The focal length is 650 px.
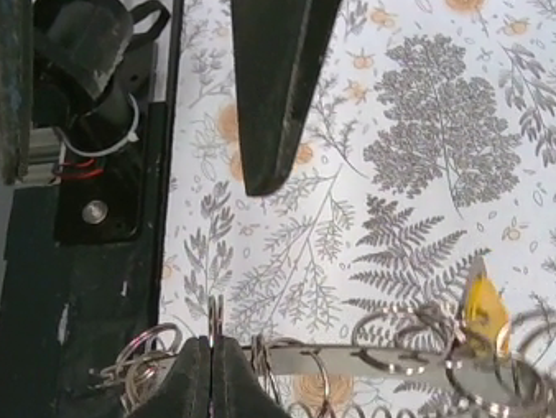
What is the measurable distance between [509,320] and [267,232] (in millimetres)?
170

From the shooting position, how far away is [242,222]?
1.554ft

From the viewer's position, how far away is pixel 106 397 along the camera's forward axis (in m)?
0.427

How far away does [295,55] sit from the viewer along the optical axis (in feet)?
0.439

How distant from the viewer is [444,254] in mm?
441

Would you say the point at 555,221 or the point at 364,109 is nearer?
the point at 555,221

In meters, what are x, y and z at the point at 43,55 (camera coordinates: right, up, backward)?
(-0.145, 0.095, -0.396)

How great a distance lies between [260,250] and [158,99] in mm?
164

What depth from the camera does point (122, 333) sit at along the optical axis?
0.448 metres

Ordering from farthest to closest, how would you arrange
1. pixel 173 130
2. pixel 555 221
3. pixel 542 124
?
pixel 173 130 > pixel 542 124 > pixel 555 221

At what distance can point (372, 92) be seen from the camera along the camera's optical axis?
511 millimetres

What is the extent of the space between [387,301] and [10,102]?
34.7 centimetres

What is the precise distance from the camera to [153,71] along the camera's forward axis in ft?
1.799

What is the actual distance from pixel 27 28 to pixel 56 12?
1.049 ft

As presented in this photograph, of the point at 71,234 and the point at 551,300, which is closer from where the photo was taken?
the point at 551,300

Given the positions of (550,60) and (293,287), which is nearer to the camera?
(293,287)

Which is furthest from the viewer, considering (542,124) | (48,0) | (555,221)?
(542,124)

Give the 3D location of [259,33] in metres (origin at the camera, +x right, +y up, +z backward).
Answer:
(-0.005, 0.039, -0.150)

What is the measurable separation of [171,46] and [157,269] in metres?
0.203

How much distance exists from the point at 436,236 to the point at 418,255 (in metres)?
0.019

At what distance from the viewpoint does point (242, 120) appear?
0.153 meters

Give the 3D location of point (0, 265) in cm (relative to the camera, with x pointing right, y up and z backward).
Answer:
(-21.7, -4.4, -48.7)

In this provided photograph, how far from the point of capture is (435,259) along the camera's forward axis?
0.440 meters
